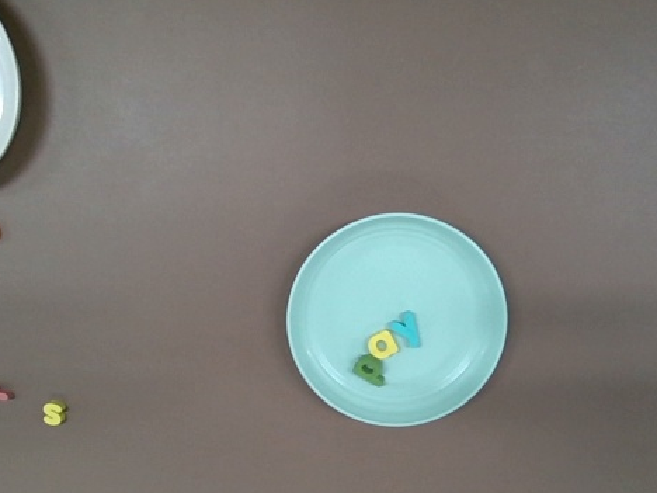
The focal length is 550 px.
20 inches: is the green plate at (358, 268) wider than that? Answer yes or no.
no

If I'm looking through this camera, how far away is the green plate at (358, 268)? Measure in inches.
19.9 inches

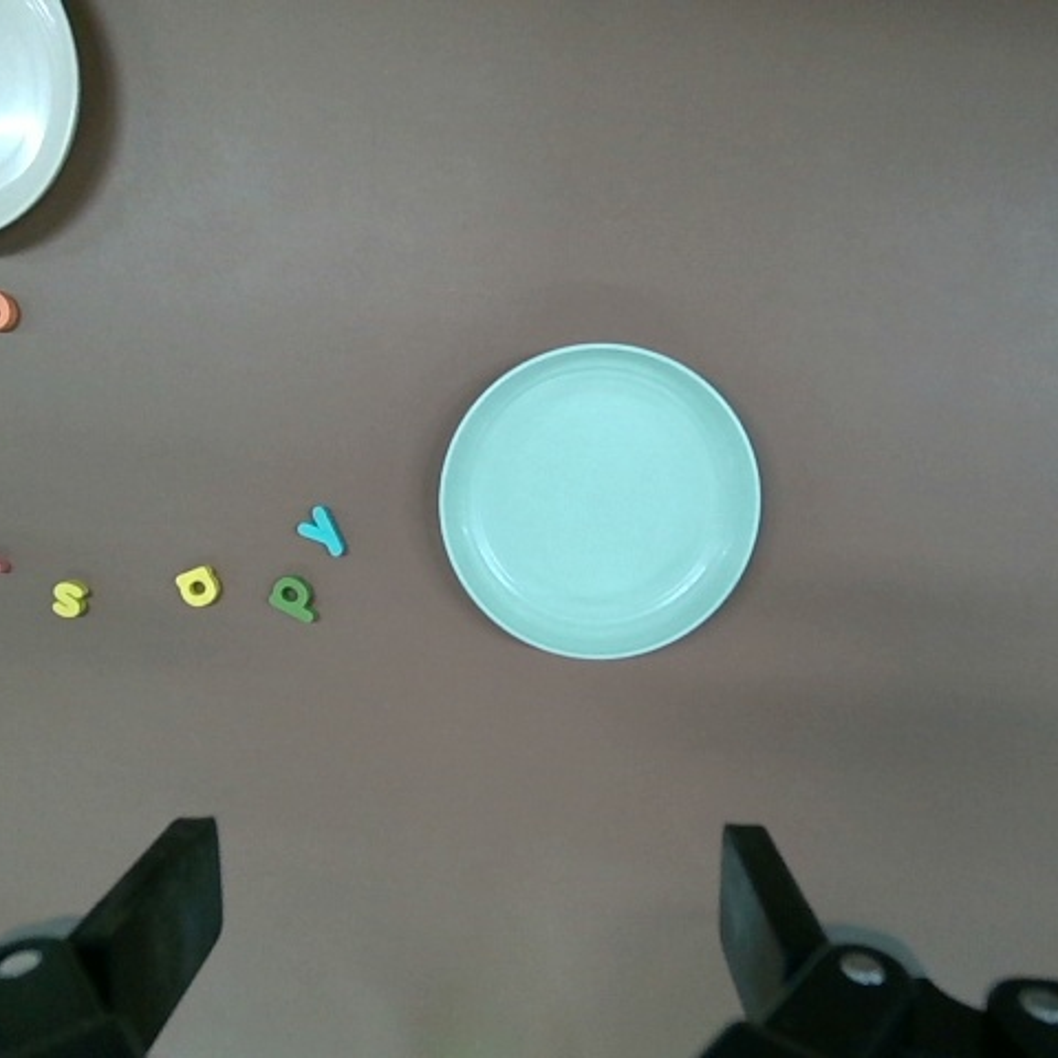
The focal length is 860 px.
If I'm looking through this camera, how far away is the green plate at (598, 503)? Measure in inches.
21.7 inches

